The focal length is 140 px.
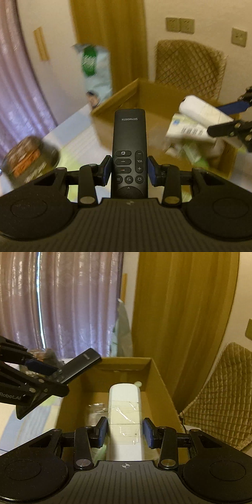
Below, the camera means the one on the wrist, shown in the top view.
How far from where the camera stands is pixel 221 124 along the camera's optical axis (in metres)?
0.15

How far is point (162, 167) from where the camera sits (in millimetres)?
110

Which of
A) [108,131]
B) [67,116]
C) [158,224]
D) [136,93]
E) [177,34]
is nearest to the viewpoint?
[158,224]

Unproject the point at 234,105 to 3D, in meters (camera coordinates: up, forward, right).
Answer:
(0.029, 0.163, 0.156)

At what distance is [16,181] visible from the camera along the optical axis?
291 millimetres

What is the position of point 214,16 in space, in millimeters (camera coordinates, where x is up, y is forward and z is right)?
(549, 461, 439)

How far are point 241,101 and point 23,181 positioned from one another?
0.51 meters

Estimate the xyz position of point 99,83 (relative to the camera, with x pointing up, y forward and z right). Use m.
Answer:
(0.128, 0.423, -0.083)

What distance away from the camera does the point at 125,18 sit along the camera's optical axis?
1.916 feet

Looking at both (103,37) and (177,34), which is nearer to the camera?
(103,37)

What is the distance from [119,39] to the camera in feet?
2.07

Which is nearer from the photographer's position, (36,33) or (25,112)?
(36,33)

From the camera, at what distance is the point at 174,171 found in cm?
9.3

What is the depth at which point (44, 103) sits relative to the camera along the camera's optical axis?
3.940 ft

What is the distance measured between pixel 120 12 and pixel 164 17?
0.891 ft

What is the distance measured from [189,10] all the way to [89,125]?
76.0 centimetres

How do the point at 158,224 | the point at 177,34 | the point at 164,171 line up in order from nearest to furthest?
the point at 158,224
the point at 164,171
the point at 177,34

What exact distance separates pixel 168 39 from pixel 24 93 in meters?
1.20

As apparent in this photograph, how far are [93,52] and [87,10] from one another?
10.14 inches

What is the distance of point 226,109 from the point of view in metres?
0.18

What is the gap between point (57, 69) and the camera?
702 millimetres

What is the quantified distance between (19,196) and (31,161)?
34.1 cm

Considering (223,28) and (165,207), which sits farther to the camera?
(223,28)
